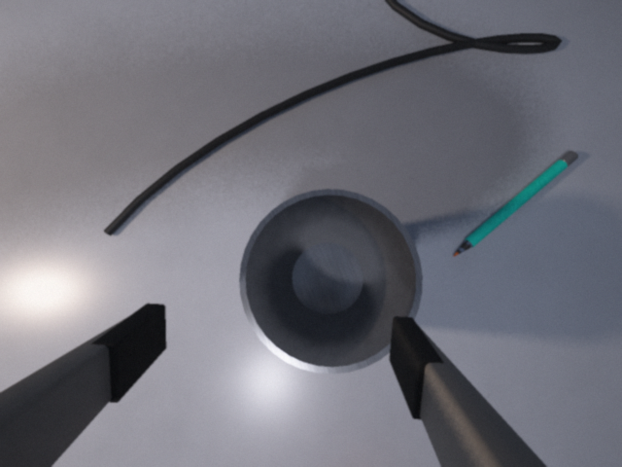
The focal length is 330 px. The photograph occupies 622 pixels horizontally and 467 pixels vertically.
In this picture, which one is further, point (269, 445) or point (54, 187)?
point (54, 187)

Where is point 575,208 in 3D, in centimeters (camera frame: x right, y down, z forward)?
(20.6, -1.9, 25.9)

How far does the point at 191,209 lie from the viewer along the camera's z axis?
271 millimetres

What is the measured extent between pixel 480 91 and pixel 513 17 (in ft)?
0.241

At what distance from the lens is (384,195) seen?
267 millimetres

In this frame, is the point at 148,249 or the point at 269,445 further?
the point at 148,249

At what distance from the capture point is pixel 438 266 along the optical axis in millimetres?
258

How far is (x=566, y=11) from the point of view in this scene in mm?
281

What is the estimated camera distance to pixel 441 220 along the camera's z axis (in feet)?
0.860

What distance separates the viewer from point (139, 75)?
28.8 centimetres

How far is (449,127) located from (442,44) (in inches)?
2.93

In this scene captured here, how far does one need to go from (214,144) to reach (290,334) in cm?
17.0

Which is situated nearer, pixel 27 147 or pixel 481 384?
pixel 481 384

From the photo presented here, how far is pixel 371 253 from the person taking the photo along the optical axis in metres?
0.217

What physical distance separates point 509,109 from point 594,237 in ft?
0.392

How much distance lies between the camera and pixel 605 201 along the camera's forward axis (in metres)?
0.259

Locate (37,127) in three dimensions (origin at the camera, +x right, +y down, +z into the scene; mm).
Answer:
(-235, -90, 286)
